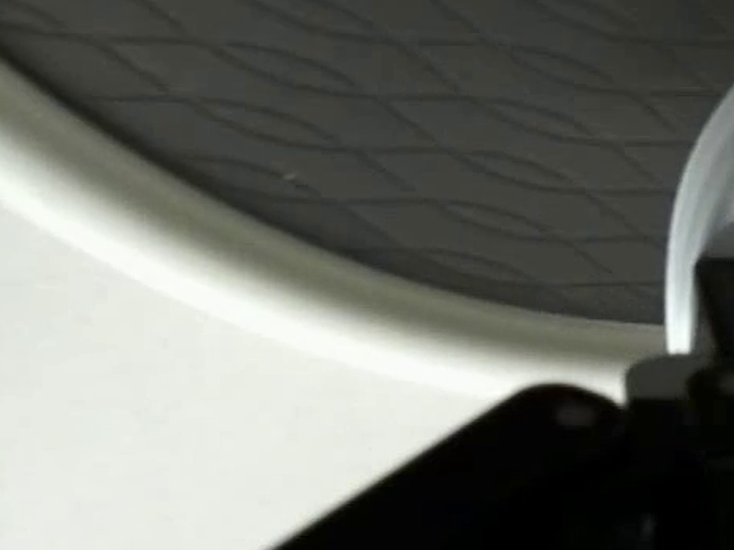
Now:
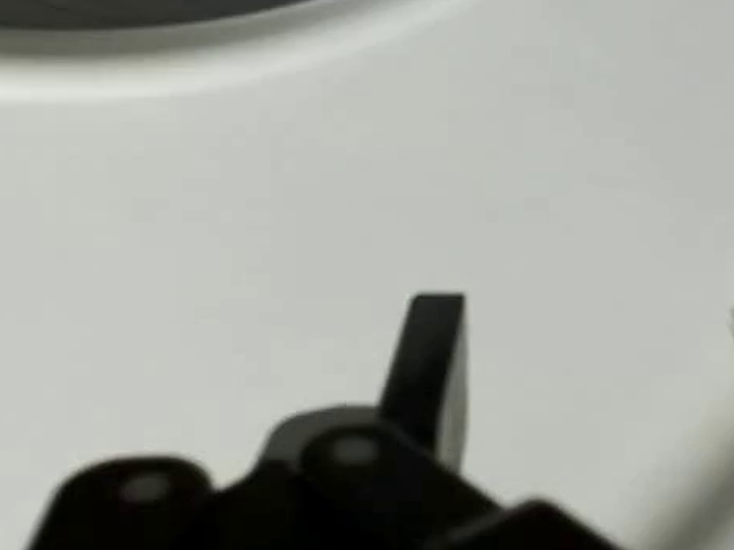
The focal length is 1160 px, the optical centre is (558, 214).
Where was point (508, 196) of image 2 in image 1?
out of view
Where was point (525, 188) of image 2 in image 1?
out of view
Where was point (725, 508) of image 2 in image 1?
out of view
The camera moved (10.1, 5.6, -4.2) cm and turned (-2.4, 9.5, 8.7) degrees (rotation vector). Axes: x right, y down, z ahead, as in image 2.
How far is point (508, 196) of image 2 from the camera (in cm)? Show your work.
Match in image 1: out of view, so can't triangulate
Depth by eye ≈ 38.8 cm
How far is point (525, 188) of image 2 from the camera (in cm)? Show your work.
Match in image 1: out of view, so can't triangulate
Depth by eye ≈ 39.0 cm
